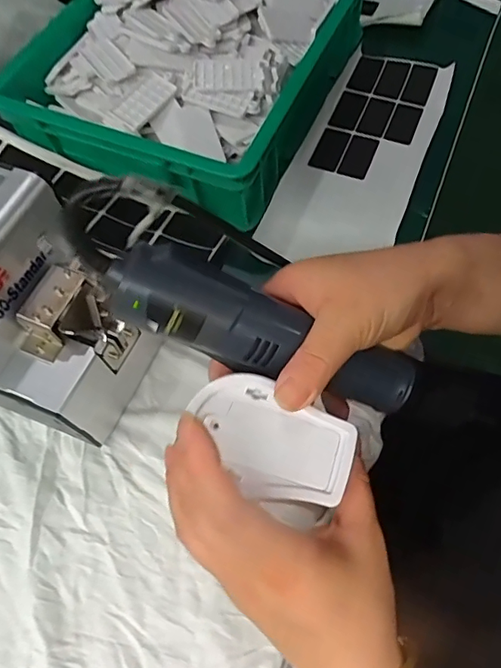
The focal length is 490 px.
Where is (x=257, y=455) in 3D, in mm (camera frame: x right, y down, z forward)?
(4, 63, 251)

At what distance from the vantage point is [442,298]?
0.278 metres

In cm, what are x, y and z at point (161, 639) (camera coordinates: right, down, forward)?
(-5.8, 20.4, 31.9)

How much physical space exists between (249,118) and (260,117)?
11 mm

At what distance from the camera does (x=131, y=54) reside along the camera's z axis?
0.466 metres

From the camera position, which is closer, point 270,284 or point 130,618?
point 270,284

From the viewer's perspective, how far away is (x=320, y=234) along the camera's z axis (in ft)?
1.571

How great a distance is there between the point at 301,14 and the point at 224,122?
0.472ft

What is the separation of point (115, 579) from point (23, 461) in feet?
0.375

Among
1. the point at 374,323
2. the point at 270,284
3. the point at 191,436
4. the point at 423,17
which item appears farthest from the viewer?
the point at 423,17

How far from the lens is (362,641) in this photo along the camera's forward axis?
213mm

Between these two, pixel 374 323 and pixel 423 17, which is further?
pixel 423 17

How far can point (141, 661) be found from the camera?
1.031ft

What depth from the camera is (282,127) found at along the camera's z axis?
463mm

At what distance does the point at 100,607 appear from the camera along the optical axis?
0.332m

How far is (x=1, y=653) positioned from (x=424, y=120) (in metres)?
0.586

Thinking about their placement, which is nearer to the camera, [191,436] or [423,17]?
[191,436]

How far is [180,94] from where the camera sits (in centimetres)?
45.7

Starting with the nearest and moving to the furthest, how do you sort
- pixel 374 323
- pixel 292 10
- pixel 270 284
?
pixel 374 323, pixel 270 284, pixel 292 10

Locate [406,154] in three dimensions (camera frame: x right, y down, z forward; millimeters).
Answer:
(162, -182, 498)

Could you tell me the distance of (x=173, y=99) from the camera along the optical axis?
1.500ft

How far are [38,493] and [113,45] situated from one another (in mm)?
398

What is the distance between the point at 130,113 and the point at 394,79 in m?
0.292
